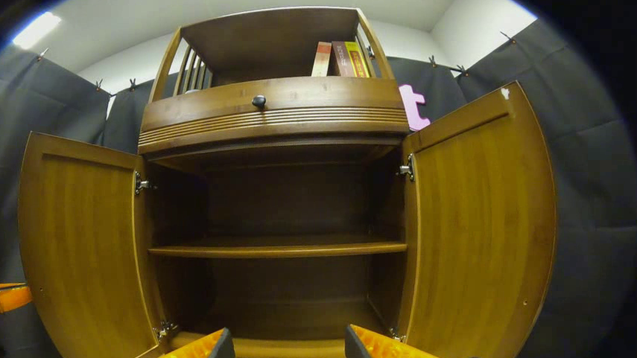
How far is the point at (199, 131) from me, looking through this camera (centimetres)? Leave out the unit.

44.1

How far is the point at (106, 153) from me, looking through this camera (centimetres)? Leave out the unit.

32.1

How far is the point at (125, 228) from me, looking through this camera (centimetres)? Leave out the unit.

35.5

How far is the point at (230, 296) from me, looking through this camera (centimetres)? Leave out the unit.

72.1

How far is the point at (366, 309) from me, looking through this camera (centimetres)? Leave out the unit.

64.8

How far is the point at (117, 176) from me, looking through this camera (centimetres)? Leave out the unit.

35.2

